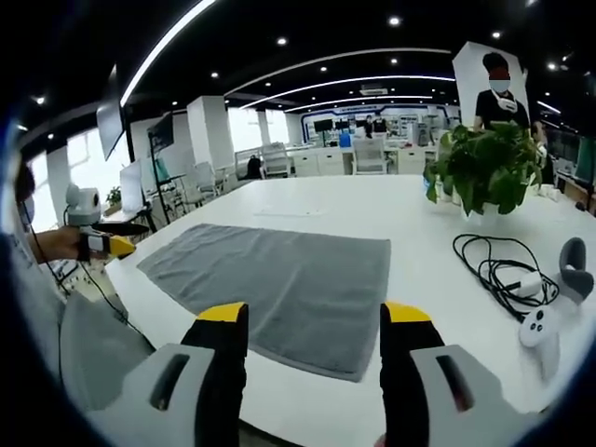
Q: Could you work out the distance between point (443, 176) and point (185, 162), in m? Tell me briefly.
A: Point (443, 176) and point (185, 162) are 5.533 m apart.
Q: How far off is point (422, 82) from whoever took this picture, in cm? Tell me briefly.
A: Measured from the camera, point (422, 82) is 416.8 cm away.
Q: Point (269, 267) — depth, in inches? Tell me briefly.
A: Point (269, 267) lies at roughly 16.5 in from the camera.
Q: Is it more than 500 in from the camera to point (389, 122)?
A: no
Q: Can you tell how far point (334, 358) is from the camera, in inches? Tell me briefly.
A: Along the camera's viewing axis, point (334, 358) is 8.2 in out.
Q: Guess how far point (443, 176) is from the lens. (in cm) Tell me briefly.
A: The distance from the camera to point (443, 176) is 46.2 cm.
